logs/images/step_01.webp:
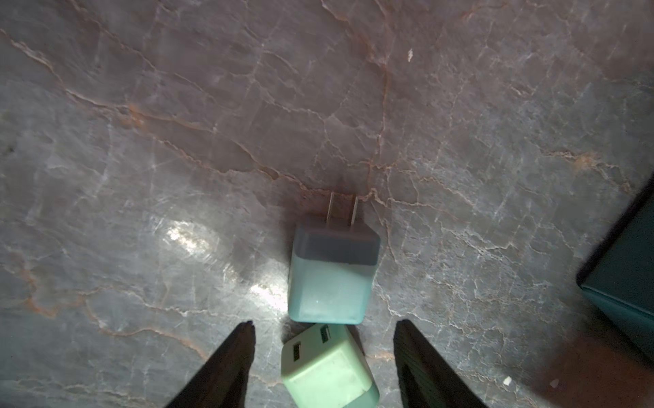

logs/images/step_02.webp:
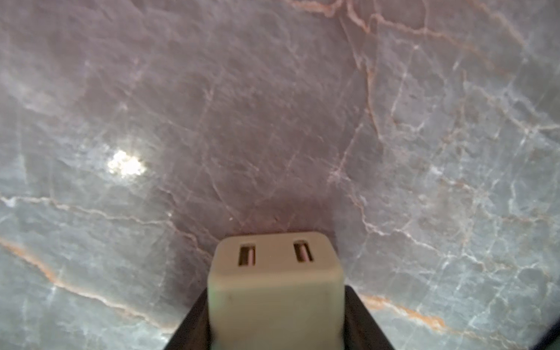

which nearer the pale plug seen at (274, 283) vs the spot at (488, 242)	the pale plug seen at (274, 283)
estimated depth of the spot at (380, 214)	10.0cm
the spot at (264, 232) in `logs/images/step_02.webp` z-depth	9.5cm
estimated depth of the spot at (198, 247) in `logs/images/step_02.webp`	9.4cm
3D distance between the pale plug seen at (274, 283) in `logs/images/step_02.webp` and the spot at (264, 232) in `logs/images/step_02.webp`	2.4cm
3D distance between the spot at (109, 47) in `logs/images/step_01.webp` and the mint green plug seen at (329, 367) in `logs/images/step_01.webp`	17.6cm
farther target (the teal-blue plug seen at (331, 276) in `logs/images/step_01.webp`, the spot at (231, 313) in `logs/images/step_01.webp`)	the spot at (231, 313) in `logs/images/step_01.webp`
